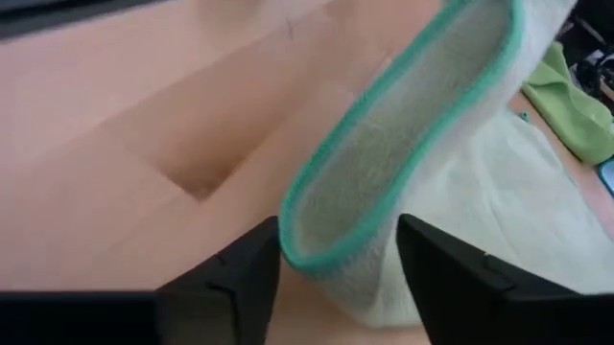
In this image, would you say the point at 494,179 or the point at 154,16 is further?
the point at 494,179

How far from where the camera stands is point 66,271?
84 mm

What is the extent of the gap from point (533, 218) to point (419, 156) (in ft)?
0.614

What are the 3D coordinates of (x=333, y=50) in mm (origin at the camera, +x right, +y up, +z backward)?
(18, 89, -224)

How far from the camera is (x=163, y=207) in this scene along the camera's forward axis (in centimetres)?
10.6

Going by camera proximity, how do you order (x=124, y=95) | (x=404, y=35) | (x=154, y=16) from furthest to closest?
(x=404, y=35) → (x=154, y=16) → (x=124, y=95)

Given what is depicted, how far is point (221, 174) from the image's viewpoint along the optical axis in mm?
124

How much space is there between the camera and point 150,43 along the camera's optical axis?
5.58 inches

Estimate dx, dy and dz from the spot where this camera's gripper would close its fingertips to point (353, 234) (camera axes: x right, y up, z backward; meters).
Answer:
(0.003, 0.000, 0.014)

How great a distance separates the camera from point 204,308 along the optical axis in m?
0.047

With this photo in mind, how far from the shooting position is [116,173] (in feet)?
0.341

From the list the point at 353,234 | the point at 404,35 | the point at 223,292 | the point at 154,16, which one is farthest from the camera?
the point at 404,35

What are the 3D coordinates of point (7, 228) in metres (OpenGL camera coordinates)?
(-0.081, -0.015, -0.082)

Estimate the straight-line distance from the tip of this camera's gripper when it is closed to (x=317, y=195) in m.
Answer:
0.014

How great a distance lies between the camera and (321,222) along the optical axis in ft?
0.359

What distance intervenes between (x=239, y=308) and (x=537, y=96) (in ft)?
1.664

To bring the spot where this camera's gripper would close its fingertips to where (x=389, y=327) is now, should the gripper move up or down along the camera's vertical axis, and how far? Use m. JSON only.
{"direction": "down", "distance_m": 0.043}

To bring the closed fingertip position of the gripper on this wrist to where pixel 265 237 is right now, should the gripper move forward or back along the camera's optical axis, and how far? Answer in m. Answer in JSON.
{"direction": "back", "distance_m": 0.023}

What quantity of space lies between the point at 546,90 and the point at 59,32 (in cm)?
54.5

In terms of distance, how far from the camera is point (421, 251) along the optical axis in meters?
0.087

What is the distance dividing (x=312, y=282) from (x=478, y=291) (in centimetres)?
6.6

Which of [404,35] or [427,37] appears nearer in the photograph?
[427,37]

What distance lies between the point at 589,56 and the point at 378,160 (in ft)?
2.137

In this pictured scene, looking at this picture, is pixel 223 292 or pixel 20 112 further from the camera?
pixel 20 112

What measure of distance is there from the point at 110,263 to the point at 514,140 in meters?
0.308

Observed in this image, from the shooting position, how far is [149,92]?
128 mm

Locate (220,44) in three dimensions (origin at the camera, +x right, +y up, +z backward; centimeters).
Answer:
(-4.7, 6.9, -16.5)
